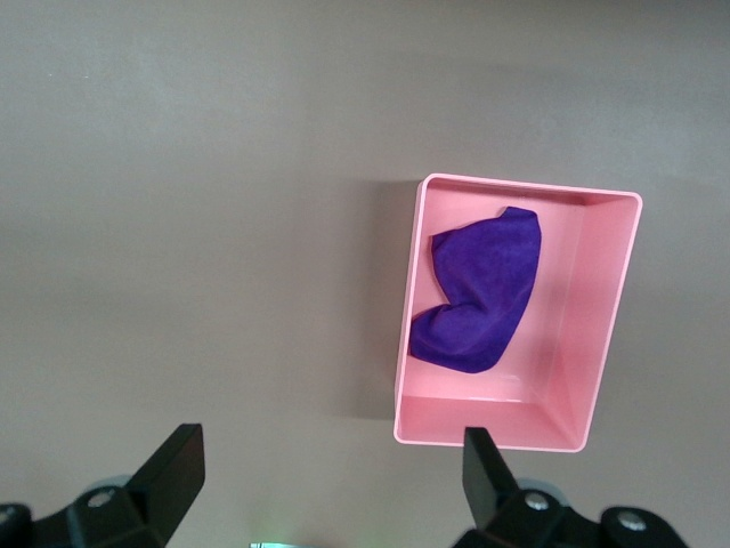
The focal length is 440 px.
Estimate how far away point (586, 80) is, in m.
0.535
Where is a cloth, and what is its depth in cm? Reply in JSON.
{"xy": [478, 291], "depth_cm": 54.5}
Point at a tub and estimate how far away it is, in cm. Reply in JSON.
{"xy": [603, 309], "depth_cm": 51.8}
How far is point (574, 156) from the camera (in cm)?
55.6
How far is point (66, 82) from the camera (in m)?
0.517
